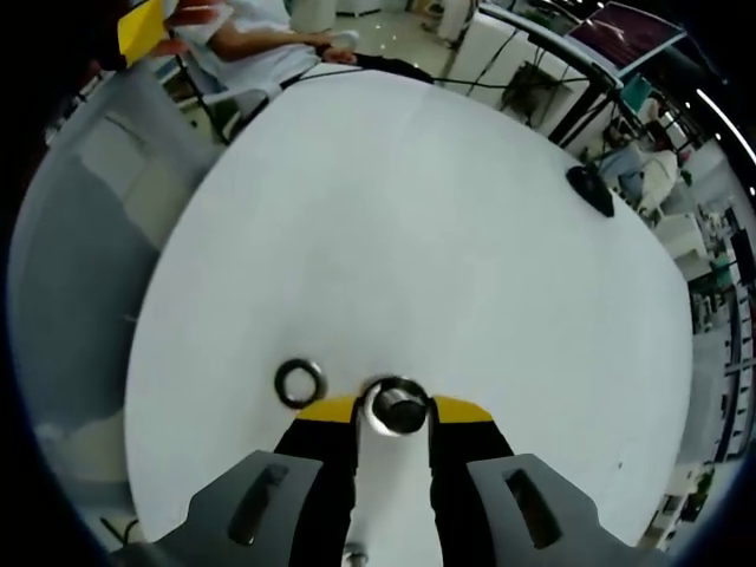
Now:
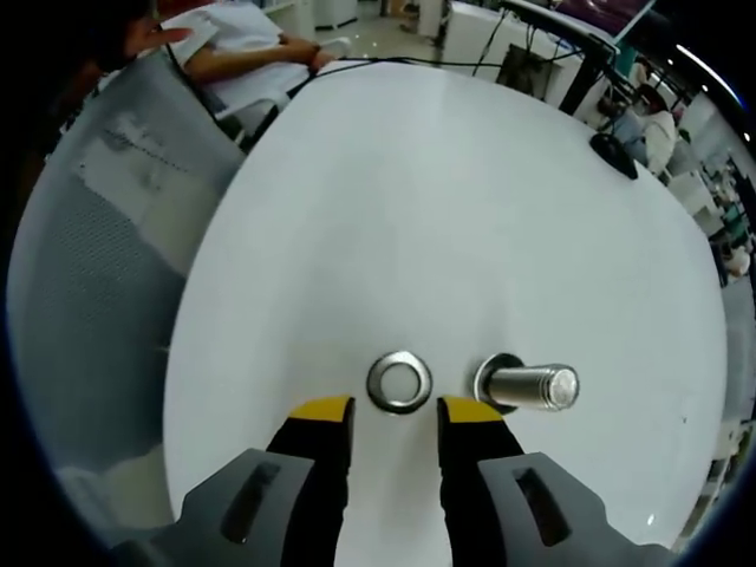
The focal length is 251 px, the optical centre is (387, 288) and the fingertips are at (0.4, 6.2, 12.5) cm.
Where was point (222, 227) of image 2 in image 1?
[196, 221]
